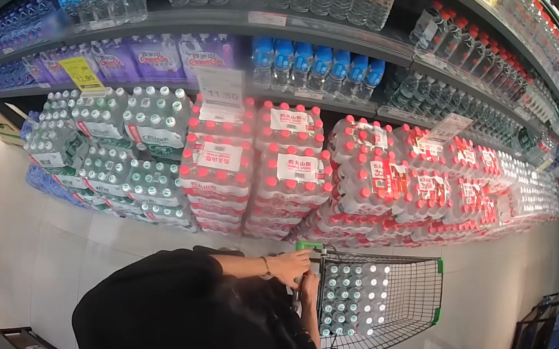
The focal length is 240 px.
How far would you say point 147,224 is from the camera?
141.0 centimetres

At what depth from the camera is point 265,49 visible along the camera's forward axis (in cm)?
68.4

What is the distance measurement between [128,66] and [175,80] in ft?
0.643

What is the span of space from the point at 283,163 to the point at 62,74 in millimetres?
1057

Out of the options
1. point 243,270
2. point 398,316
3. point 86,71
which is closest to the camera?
point 243,270

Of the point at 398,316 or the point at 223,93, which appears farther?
the point at 398,316

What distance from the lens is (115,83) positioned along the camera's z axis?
0.767 metres

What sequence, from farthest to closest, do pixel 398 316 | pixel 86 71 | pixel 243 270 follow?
pixel 398 316 → pixel 86 71 → pixel 243 270

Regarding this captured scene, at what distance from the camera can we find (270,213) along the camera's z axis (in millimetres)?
1036

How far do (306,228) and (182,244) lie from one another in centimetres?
84.6

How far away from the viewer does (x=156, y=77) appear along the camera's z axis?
0.762 metres

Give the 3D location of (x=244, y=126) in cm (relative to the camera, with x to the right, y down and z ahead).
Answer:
(-12.0, -16.4, 81.4)

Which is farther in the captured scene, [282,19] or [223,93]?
[223,93]

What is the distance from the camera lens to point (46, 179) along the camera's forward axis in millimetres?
953

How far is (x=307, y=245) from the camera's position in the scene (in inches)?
29.20

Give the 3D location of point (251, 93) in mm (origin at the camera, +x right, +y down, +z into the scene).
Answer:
(-95, -290, 827)

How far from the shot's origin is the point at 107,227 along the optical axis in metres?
1.352

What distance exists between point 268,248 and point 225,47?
1.145 metres

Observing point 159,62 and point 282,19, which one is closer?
point 282,19

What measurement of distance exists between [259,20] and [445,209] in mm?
955

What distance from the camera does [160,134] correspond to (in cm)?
78.3

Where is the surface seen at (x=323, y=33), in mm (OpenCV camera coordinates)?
(139, -399, 603)

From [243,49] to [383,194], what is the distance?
68.0 centimetres
